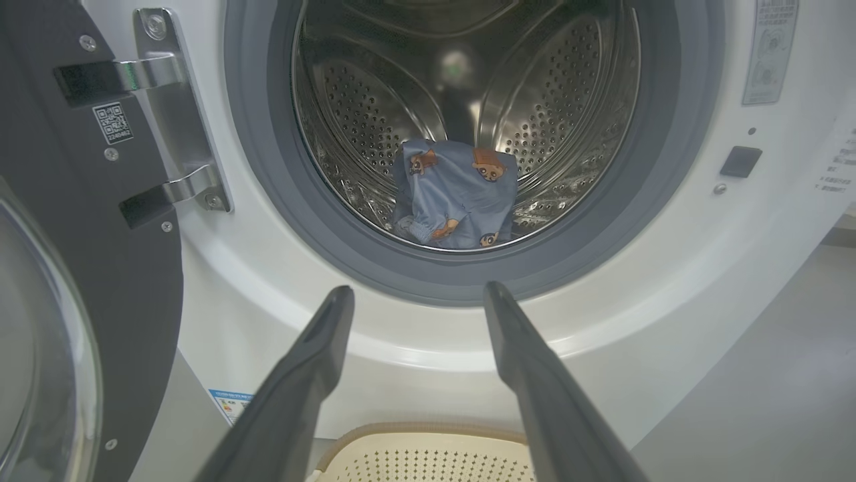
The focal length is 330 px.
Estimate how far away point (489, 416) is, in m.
0.409
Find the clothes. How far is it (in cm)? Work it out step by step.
Pixel: (455, 193)
Edge pixels: (397, 187), (514, 204)
Apparent span = √((514 - 397)² + (204 - 187)²) = 118 px
Real span ≈ 15.5 cm
Distance = focal length × real span / apparent span = 330 × 15.5 / 118 = 43.3 cm
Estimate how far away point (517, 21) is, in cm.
49.0
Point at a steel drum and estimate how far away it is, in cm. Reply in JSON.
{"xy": [536, 100], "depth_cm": 56.6}
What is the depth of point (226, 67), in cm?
22.0
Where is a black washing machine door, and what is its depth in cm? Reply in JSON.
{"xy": [80, 267], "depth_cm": 17.6}
